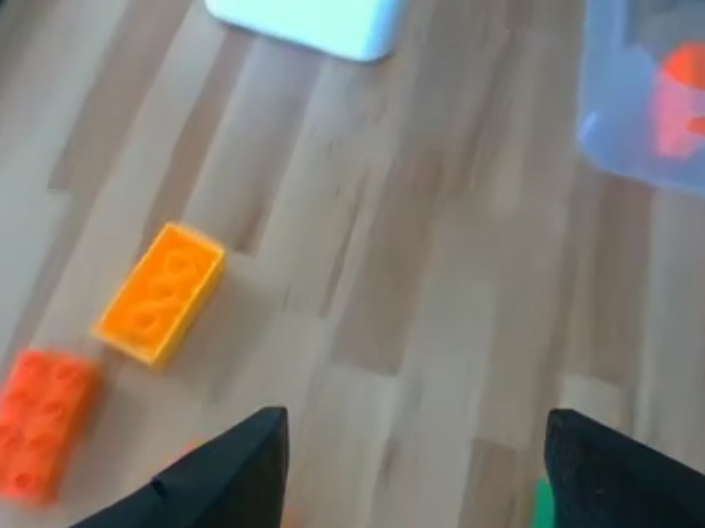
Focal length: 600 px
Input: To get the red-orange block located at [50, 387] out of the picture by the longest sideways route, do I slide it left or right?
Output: Right
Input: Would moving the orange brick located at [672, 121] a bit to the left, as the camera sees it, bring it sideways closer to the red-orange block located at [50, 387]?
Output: Yes
